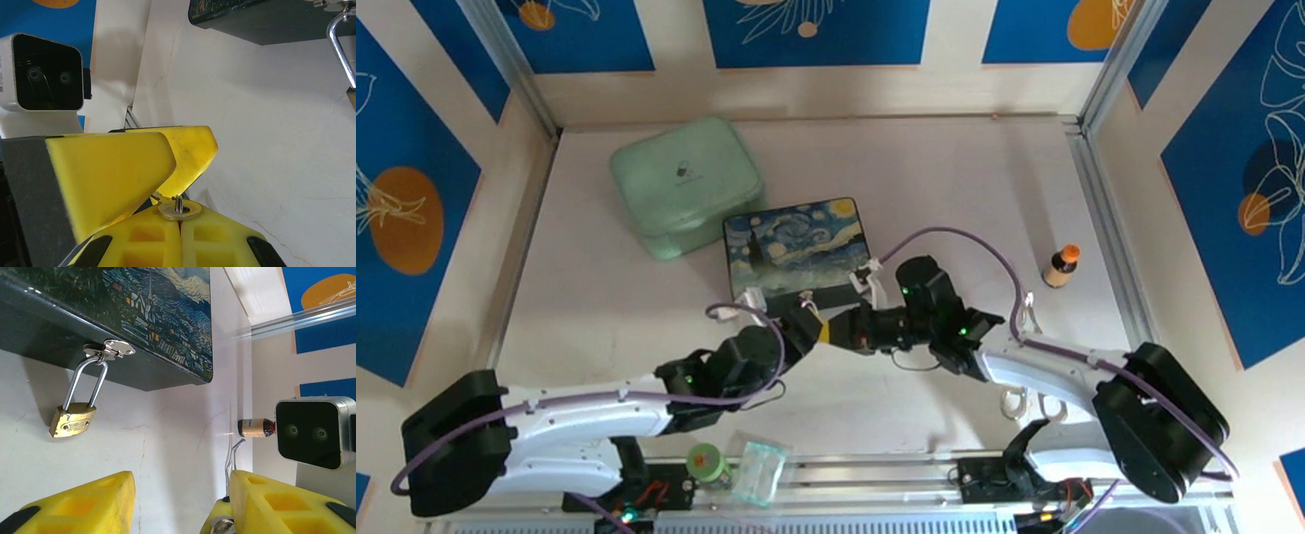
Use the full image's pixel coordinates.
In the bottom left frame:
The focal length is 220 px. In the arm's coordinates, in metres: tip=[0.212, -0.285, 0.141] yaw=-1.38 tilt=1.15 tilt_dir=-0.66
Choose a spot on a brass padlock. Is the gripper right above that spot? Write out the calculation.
Brass padlock: at (71, 421)
Spot straight below the gripper: (33, 467)
Offset right in the picture ~ 0.013 m
Offset up in the picture ~ 0.034 m
Picture right, in the arm's axes = (cos(yaw), sin(yaw)) = (cos(-1.38), sin(-1.38)) = (0.190, -0.982)
Picture up, in the arm's axes = (-sin(yaw), cos(yaw)) = (0.982, 0.190)
Move = offset right * picture right + offset up * picture up = 0.013 * (0.190, -0.982) + 0.034 * (0.982, 0.190) = (0.036, -0.006) m
New position = tip + move = (0.212, -0.285) + (0.036, -0.006) = (0.248, -0.291) m
Distance to move = sqrt(0.036**2 + (-0.006)**2) = 0.036 m
Lined up (within 0.02 m)? 0.036 >= 0.02, so no
